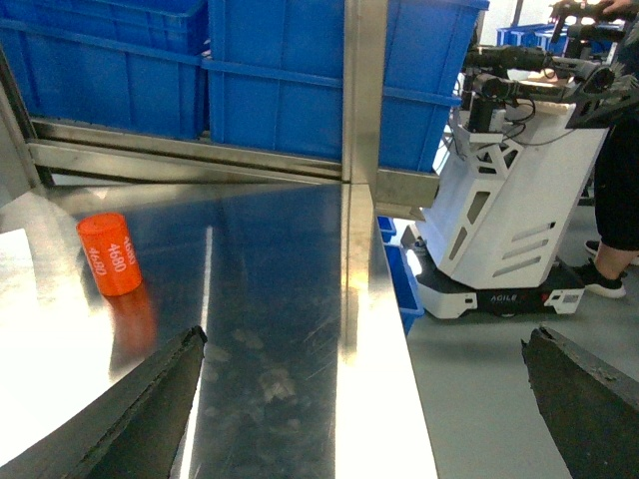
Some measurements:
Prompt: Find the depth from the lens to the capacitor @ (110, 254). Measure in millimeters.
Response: 425 millimeters.

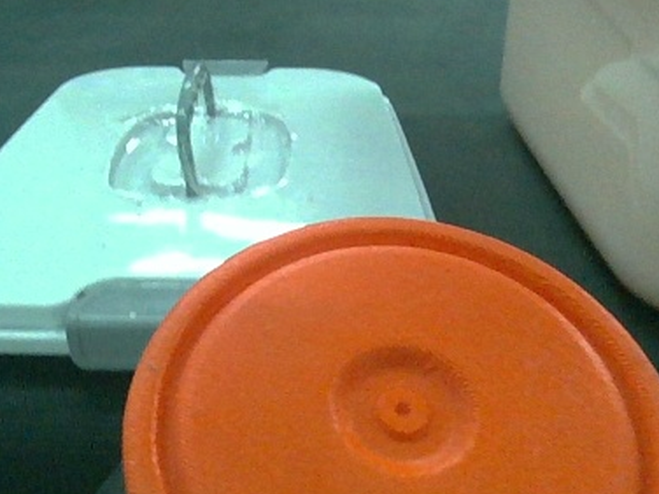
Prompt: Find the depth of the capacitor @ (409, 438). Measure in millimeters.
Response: 64 millimeters.

